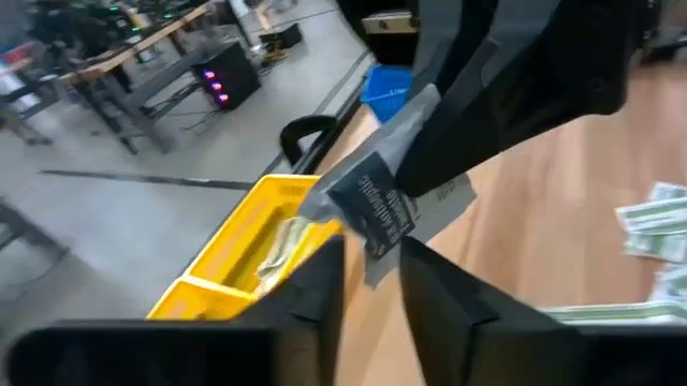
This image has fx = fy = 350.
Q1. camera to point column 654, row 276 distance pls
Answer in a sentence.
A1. The range from the camera to point column 654, row 276 is 0.24 m.

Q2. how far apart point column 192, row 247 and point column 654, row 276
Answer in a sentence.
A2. A straight line from point column 192, row 247 to point column 654, row 276 would be 1.99 m long.

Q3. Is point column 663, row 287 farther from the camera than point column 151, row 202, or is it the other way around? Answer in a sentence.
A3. Of point column 663, row 287 and point column 151, row 202, the more remote from the camera is point column 151, row 202.

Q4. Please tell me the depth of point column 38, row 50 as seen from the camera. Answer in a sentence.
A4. As far as I can tell, point column 38, row 50 is 2.89 m from the camera.

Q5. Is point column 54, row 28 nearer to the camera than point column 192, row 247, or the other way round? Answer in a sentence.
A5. Comparing point column 192, row 247 with point column 54, row 28, the nearer to the camera is point column 192, row 247.

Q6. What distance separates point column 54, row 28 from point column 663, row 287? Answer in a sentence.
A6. The segment joining point column 54, row 28 and point column 663, row 287 has a length of 3.77 m.

